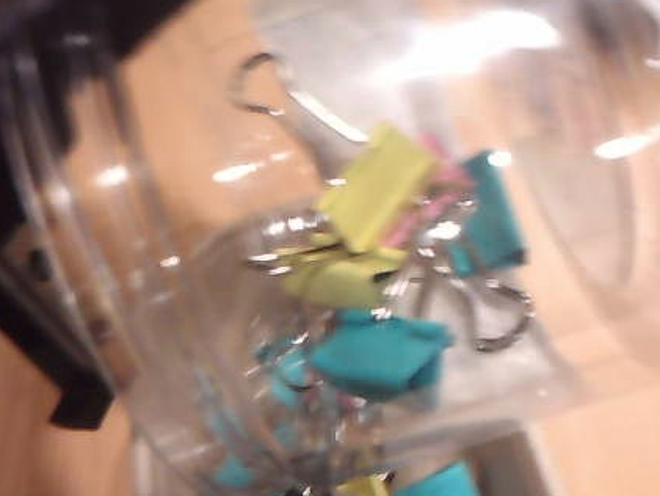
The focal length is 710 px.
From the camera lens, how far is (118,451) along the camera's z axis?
268 mm

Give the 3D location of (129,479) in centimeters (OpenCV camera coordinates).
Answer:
(-7.1, 8.2, 26.2)

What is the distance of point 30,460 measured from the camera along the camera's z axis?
27.1 centimetres

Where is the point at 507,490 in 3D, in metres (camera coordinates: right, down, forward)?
(0.053, 0.072, 0.211)

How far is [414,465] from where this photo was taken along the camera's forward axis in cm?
24.3

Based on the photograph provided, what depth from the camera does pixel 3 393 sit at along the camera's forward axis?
11.32 inches

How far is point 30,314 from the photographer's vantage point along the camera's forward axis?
6.24 inches

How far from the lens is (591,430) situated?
0.803 feet

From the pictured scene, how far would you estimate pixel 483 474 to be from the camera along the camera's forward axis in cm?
22.9

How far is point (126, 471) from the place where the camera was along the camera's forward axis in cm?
26.3

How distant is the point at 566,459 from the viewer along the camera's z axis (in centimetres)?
24.1

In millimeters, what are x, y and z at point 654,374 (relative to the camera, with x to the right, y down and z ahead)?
(116, 45, 251)
